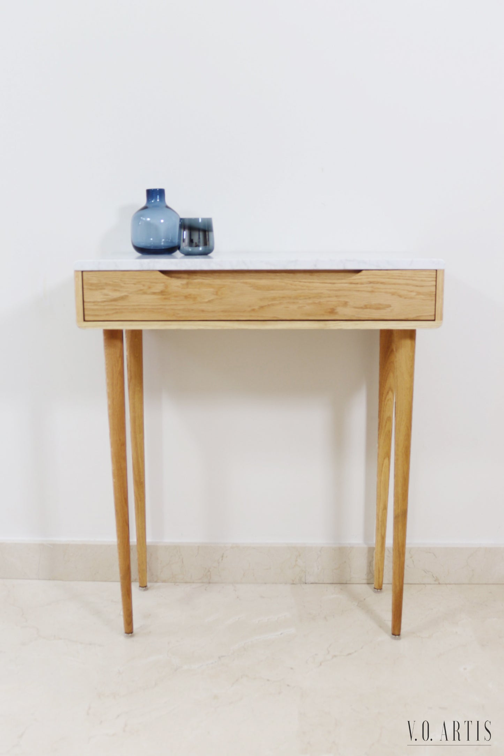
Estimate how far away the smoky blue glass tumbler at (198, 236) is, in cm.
133.7
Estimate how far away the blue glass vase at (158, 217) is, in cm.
135.3
